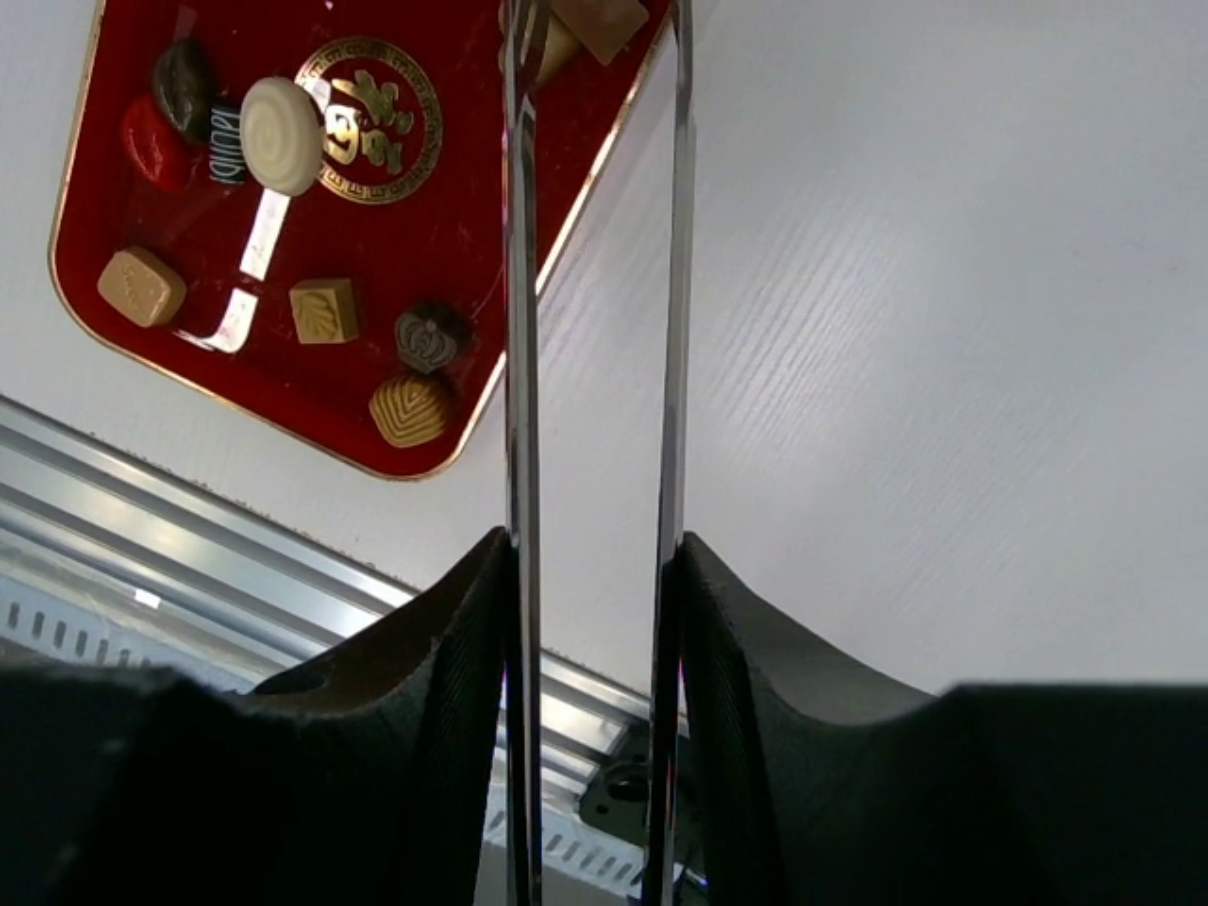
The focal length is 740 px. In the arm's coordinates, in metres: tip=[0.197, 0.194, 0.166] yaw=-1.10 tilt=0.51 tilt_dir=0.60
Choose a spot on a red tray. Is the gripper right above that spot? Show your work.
Red tray: at (429, 246)
Going straight down, the gripper lands at: (628, 357)
Error right in the image ≈ -0.075 m
Error up in the image ≈ 0.042 m
Image right, in the arm's axes = (cos(yaw), sin(yaw)) = (cos(-1.10), sin(-1.10)) = (0.454, -0.891)
Image up, in the arm's axes = (-sin(yaw), cos(yaw)) = (0.891, 0.454)
Move = error right × image right + error up × image up = -0.075 × (0.454, -0.891) + 0.042 × (0.891, 0.454) = (0.003, 0.086) m
Target = tip + move = (0.197, 0.194) + (0.003, 0.086) = (0.200, 0.280) m
Length of the move = √(0.003² + 0.086²) = 0.086 m
Lined up (within 0.02 m)? 0.086 ≥ 0.02, so no
